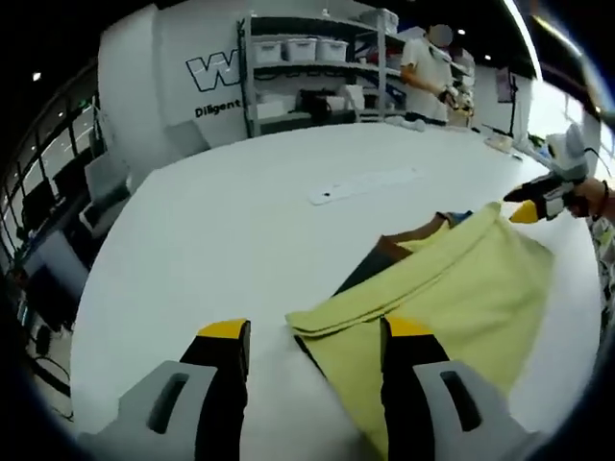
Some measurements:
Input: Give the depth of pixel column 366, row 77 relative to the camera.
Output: Around 226.9 cm
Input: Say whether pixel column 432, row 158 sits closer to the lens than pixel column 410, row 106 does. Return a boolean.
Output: True
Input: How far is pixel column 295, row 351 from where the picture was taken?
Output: Around 14.0 cm
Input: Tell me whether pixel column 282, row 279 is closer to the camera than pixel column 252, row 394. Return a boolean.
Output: False
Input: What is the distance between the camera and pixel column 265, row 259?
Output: Around 22.3 cm
